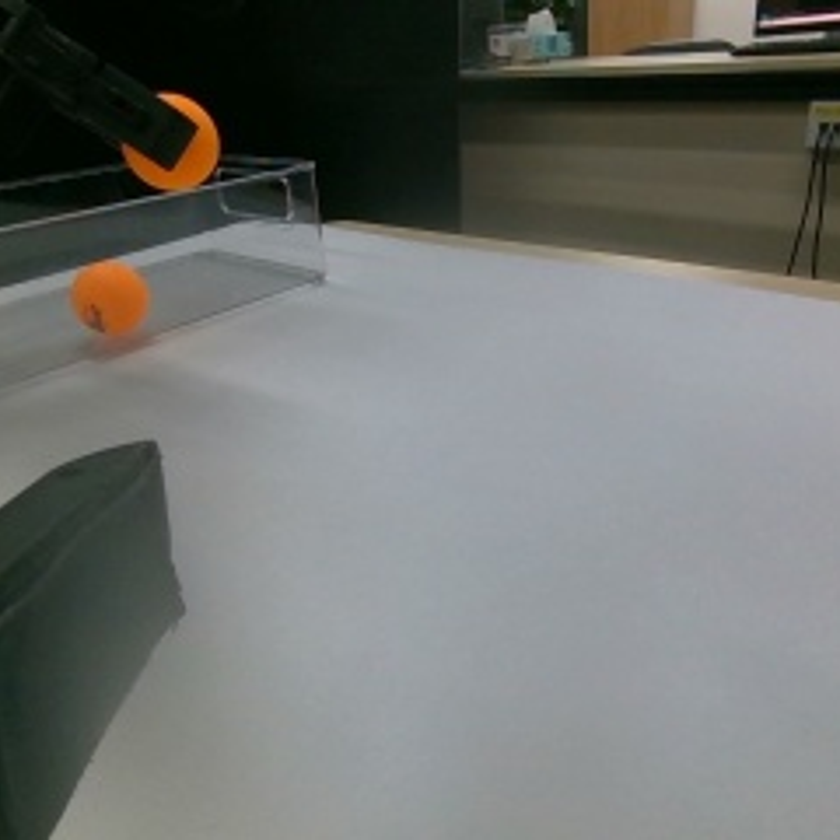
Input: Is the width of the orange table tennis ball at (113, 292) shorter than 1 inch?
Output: nope
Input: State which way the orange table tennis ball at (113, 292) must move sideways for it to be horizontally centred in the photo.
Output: right
